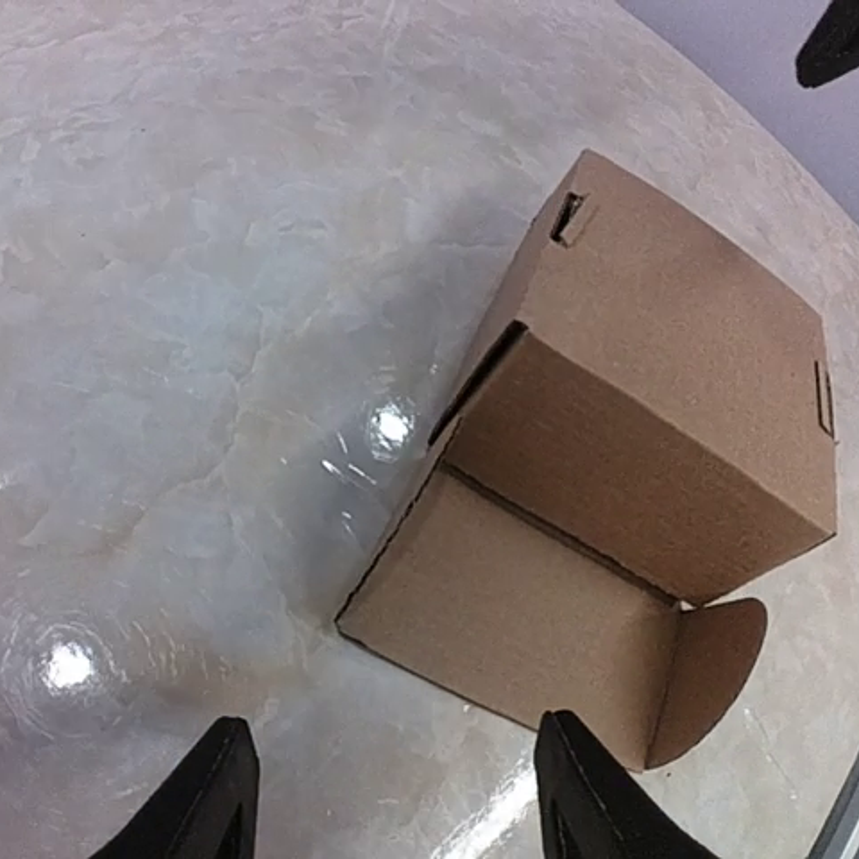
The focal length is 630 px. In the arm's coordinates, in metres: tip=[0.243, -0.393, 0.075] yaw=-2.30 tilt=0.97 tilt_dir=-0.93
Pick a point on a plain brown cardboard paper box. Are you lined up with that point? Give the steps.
Plain brown cardboard paper box: at (629, 460)
Spot straight below the gripper: (321, 742)
Error right in the picture: about 0.070 m
Error up in the picture: about 0.066 m
Picture right, in the arm's axes = (cos(yaw), sin(yaw)) = (cos(-2.30), sin(-2.30)) = (-0.666, -0.746)
Picture up, in the arm's axes = (-sin(yaw), cos(yaw)) = (0.746, -0.666)
Move = error right * picture right + error up * picture up = 0.070 * (-0.666, -0.746) + 0.066 * (0.746, -0.666) = (0.003, -0.096) m
Goal = tip + move = (0.243, -0.393) + (0.003, -0.096) = (0.246, -0.489) m
Length of the move = sqrt(0.003^2 + (-0.096)^2) = 0.096 m
Lined up (within 0.02 m)? 0.096 >= 0.02, so no
